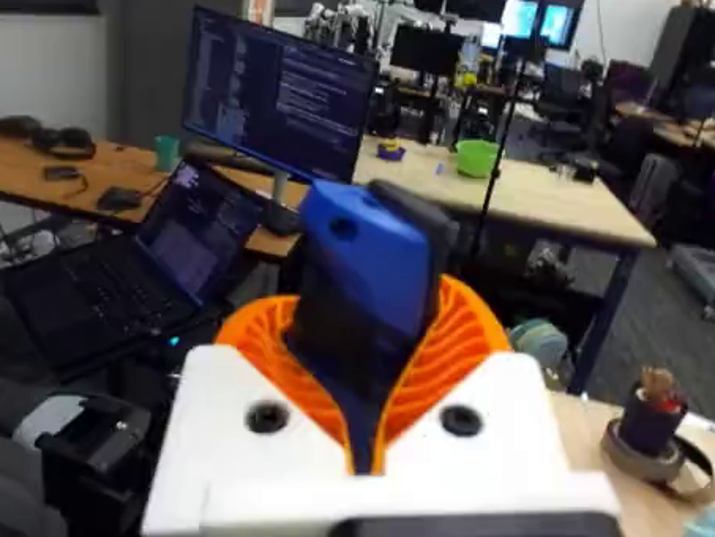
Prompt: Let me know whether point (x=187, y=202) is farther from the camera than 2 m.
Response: Nope.

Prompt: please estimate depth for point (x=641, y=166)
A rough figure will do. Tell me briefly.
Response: About 4.9 m.

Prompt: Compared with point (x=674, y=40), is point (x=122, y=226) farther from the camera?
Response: Nope.

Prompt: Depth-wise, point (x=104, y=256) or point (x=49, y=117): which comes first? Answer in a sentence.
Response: Point (x=104, y=256) sits closer.

